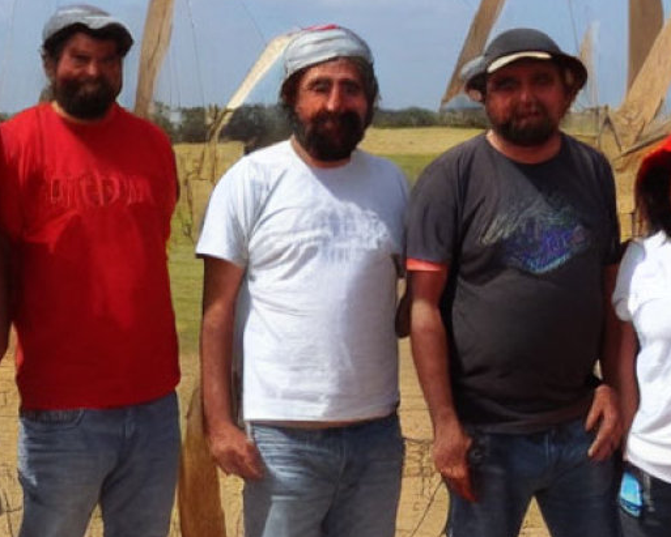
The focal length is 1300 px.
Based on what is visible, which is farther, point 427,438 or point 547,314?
point 427,438

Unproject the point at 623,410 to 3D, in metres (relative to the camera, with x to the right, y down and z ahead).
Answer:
(0.72, 0.36, 3.28)

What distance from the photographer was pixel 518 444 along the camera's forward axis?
10.6ft

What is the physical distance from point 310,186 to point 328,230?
120mm

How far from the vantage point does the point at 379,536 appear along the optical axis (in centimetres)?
328

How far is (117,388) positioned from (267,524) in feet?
1.65

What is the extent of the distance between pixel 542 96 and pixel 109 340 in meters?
1.20

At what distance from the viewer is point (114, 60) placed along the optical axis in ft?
10.5

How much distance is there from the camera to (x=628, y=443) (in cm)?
326

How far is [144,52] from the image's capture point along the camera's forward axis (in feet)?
13.2

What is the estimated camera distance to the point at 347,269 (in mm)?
3143

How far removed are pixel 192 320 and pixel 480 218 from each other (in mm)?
8134

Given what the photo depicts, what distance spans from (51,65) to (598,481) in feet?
5.60

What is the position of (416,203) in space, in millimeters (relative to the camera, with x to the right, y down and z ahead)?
(194, -157, 3165)

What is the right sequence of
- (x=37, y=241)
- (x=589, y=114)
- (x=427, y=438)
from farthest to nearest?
(x=427, y=438), (x=589, y=114), (x=37, y=241)

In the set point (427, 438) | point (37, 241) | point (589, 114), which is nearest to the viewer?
point (37, 241)

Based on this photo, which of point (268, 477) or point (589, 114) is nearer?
point (268, 477)

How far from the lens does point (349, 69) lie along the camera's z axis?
320 cm

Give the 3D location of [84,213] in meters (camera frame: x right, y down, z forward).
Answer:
(-0.60, -0.13, 3.11)

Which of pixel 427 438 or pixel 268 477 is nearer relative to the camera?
pixel 268 477

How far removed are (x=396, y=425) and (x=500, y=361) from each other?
13.1 inches

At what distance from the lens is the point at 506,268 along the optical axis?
3.15 metres

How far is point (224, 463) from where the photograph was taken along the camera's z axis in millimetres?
3173
